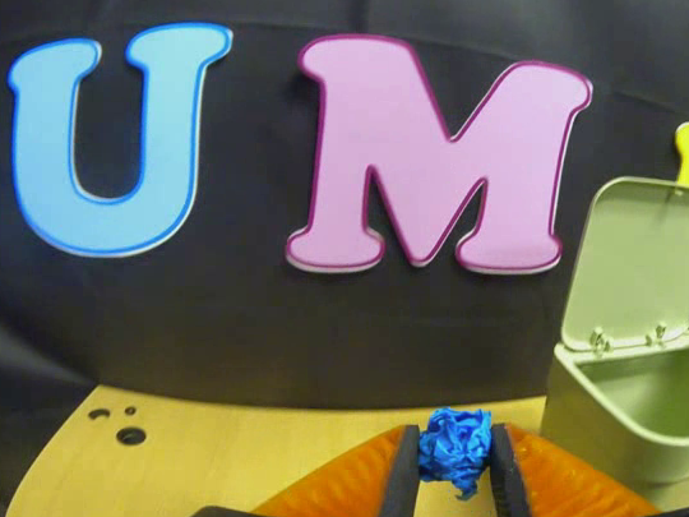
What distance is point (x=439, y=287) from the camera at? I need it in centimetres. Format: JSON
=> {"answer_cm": 49.9}
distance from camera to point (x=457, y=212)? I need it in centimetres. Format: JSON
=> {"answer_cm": 45.6}
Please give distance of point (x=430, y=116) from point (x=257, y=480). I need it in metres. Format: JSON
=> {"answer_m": 0.562}
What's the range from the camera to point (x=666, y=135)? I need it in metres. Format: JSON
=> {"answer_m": 0.414}
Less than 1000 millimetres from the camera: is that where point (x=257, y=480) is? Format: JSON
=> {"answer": true}
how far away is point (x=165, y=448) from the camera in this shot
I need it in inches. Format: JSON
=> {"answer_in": 20.3}
